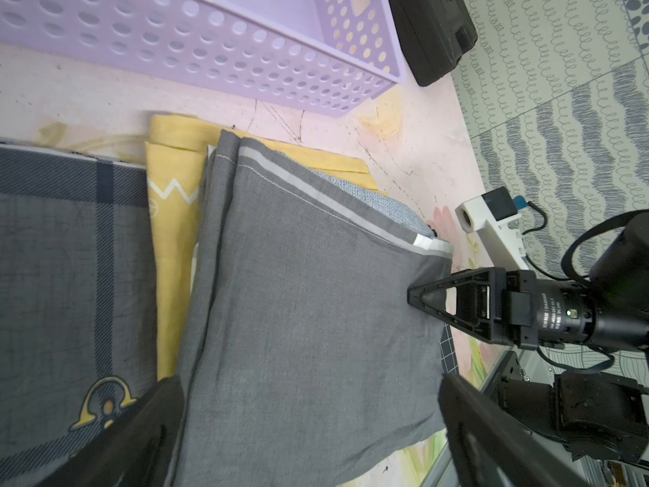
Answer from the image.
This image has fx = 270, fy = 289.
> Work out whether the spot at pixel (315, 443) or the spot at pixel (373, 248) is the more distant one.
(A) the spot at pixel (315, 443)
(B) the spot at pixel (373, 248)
B
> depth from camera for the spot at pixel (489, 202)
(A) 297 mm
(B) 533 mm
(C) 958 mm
A
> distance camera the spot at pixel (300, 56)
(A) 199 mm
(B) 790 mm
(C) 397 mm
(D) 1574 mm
A
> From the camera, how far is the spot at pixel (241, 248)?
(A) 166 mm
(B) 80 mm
A
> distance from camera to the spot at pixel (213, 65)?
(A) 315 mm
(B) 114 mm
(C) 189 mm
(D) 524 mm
C
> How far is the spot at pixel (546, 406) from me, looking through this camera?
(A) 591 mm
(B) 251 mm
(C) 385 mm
C
